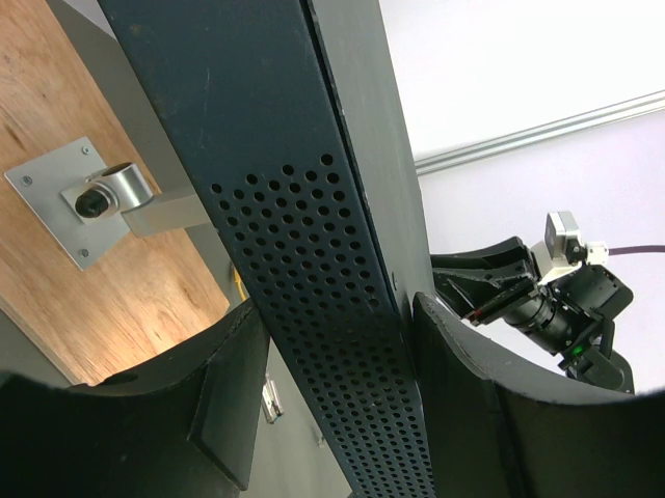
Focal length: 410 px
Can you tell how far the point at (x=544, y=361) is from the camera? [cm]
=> 81.3 cm
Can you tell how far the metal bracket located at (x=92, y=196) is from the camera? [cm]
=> 34.3 cm
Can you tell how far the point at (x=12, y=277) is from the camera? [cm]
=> 31.0 cm
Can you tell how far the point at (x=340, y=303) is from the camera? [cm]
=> 12.2 cm
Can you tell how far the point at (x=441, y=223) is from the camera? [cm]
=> 96.7 cm
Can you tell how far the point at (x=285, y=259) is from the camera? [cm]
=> 11.7 cm
